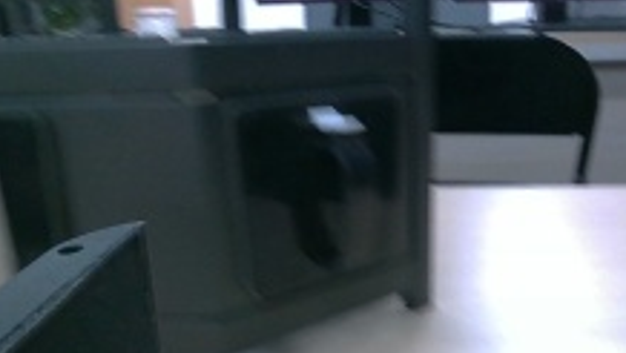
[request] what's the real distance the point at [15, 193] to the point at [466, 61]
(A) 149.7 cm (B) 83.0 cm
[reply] B
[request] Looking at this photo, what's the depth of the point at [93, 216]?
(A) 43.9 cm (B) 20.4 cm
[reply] B
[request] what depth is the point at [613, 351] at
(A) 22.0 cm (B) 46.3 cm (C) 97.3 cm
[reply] A
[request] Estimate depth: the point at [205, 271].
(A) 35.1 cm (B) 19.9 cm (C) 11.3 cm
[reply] B
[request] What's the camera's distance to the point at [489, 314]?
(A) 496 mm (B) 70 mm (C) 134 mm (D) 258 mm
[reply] D
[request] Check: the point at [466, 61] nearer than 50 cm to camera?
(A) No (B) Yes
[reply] A
